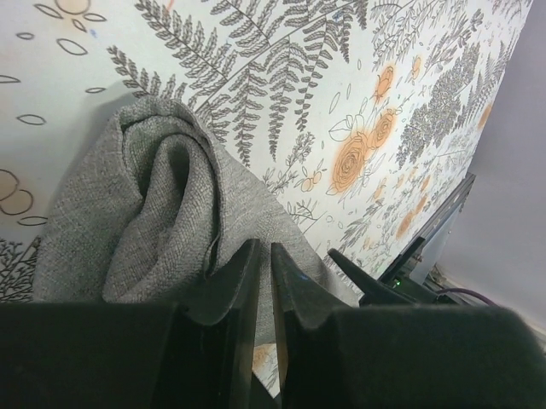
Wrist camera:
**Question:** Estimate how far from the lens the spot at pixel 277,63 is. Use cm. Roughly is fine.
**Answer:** ~14 cm

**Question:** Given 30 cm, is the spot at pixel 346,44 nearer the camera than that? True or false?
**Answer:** true

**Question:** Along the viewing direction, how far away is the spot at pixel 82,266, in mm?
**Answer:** ~112 mm

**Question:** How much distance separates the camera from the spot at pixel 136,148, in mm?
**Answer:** ~111 mm

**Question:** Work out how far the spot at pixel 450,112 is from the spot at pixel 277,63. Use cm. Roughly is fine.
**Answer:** ~28 cm

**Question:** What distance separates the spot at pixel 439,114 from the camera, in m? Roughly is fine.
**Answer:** ~0.33 m

